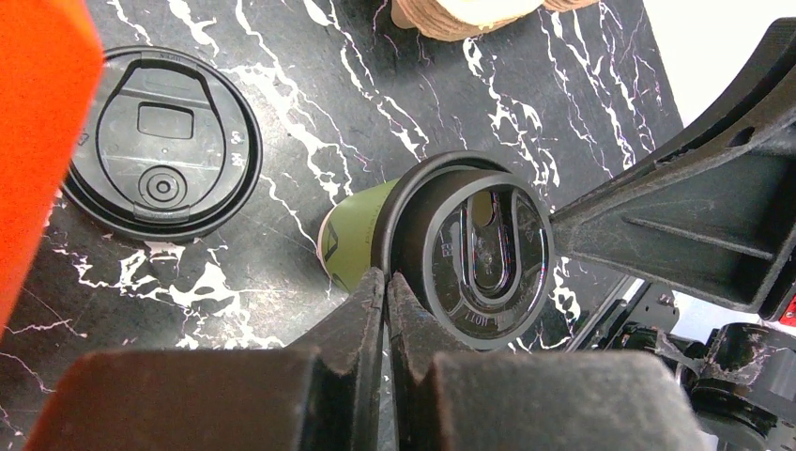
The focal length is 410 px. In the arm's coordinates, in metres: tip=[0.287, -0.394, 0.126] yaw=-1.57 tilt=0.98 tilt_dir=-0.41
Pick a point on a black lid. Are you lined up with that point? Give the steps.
Black lid: at (164, 169)
Where the gripper would land if lowered straight down: (292, 257)
Error right in the image ~ -0.069 m
Error up in the image ~ 0.043 m
Image right, in the arm's axes = (cos(yaw), sin(yaw)) = (cos(-1.57), sin(-1.57)) = (0.001, -1.000)
Image up, in the arm's axes = (-sin(yaw), cos(yaw)) = (1.000, 0.001)
Move = error right * image right + error up * image up = -0.069 * (0.001, -1.000) + 0.043 * (1.000, 0.001) = (0.043, 0.069) m
New position = tip + move = (0.287, -0.394) + (0.043, 0.069) = (0.330, -0.325) m
Distance to move = sqrt(0.043**2 + 0.069**2) = 0.081 m
Lined up (within 0.02 m)? 0.081 >= 0.02, so no
